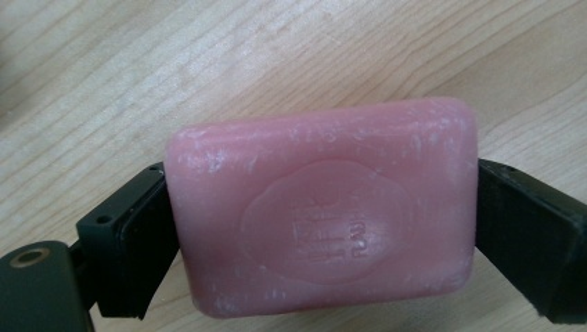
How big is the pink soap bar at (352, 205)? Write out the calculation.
Physical size ≈ 6.5 cm
Opposite edges: (177, 226), (474, 191)
Apparent size = √((474 - 177)² + (226 - 191)²) = 299 px
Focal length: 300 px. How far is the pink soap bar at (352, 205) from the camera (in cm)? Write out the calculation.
Depth = focal length · physical size / apparent size = 300 · 6.5 / 299 = 6.5 cm
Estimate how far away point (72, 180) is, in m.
0.100
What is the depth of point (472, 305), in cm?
10.9
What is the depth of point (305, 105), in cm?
9.4
